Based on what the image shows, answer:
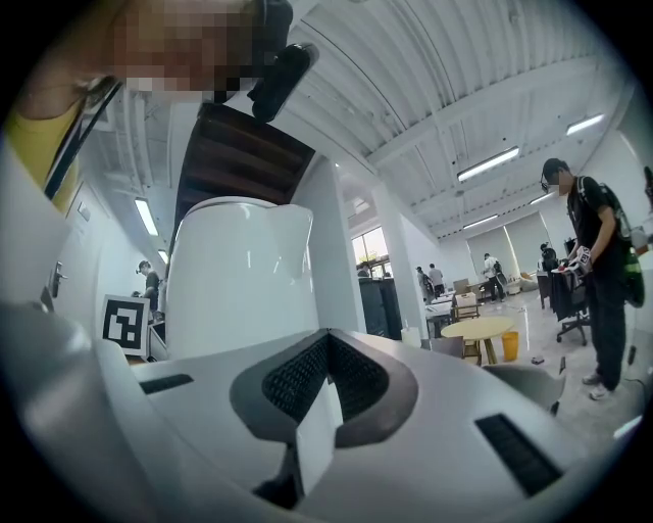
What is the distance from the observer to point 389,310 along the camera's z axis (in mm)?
1877

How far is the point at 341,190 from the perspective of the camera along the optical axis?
159.0cm

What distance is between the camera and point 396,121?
1.44m

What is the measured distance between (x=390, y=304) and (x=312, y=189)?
70.50 inches

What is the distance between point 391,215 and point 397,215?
112 millimetres

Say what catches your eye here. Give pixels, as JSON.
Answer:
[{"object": "yellow bin", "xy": [510, 345]}, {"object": "round table", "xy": [480, 330]}]

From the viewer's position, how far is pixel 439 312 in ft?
5.76

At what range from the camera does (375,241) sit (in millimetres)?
4541

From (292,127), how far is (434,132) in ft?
5.51

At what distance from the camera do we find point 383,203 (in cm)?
213.0

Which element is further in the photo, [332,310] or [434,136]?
[434,136]

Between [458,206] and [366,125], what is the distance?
3838 millimetres

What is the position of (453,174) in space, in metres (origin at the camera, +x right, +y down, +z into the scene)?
(2.211, -1.477, 2.086)

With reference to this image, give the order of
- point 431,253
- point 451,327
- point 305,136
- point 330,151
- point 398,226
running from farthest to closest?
point 431,253, point 398,226, point 330,151, point 305,136, point 451,327

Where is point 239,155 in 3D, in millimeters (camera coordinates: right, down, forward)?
(-971, -1113, 1369)

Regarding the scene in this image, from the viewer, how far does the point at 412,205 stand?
3501 mm

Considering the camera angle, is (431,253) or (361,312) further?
(431,253)

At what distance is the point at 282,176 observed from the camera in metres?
1.72
